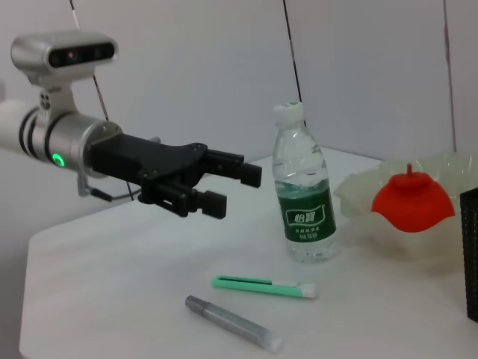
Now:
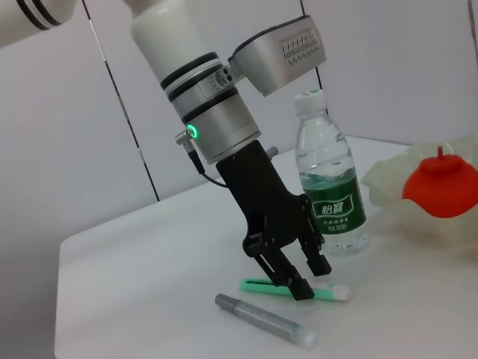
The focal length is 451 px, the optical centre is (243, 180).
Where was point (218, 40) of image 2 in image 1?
[202, 45]
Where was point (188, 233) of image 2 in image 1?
[161, 234]
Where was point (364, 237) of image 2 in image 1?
[334, 247]
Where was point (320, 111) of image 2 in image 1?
[298, 122]
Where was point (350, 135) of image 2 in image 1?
[326, 147]
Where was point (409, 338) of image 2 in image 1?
[370, 346]
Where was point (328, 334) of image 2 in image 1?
[294, 339]
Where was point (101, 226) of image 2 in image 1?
[73, 222]
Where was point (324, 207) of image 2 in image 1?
[297, 216]
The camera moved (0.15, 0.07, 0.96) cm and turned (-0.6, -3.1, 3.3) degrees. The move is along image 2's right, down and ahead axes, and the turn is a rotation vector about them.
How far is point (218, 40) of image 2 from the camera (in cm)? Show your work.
In image 1: (202, 45)
Lens distortion: small
With the camera's turn undone = (202, 45) rotated by (0.6, 3.1, -3.3) degrees = (219, 42)
Disparity in y = 42 - 40 = 2 px, too small to triangulate
Depth by eye ~ 89.6 cm
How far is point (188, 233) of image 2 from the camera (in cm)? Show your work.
In image 1: (161, 234)
Lens distortion: small
With the camera's turn undone = (161, 234) rotated by (0.6, 3.1, -3.3) degrees = (189, 233)
Disparity in x = 189 - 188 = 1 px, too small to triangulate
Depth by eye ~ 69.2 cm
